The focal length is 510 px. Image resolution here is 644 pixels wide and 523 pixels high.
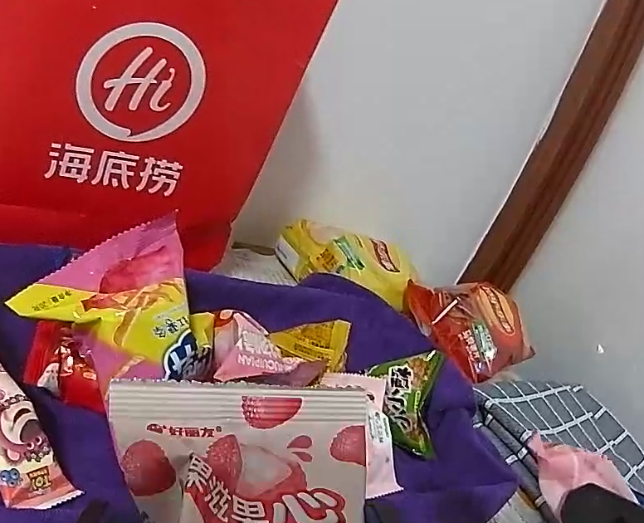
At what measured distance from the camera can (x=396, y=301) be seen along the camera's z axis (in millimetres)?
539

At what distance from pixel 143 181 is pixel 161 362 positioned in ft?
0.587

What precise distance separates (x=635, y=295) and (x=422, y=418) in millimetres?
472

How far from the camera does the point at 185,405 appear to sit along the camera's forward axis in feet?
0.376

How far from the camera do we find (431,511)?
9.64 inches

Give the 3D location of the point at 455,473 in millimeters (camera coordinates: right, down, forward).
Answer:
(92, 135, 309)

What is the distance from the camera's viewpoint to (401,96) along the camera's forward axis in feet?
1.852

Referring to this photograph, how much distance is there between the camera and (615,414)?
59.0cm

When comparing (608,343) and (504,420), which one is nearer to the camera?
(504,420)

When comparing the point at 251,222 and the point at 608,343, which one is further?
the point at 608,343

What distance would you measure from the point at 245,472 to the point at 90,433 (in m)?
0.154

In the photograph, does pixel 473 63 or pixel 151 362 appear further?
pixel 473 63

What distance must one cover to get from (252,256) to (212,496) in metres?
0.446

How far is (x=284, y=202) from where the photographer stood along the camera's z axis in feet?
1.858

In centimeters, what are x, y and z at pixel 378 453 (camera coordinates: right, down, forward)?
(3.5, 11.1, 28.5)

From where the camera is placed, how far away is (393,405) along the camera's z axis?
324 millimetres

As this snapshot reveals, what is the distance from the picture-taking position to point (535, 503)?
34.5cm

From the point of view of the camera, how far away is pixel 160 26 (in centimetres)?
29.3

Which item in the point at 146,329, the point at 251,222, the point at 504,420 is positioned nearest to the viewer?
the point at 146,329

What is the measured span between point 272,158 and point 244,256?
0.355 feet

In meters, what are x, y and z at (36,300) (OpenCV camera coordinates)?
(-0.131, 0.014, 0.210)

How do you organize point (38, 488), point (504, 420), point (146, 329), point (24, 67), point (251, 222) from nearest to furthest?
1. point (38, 488)
2. point (146, 329)
3. point (24, 67)
4. point (504, 420)
5. point (251, 222)

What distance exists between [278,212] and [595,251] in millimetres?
455
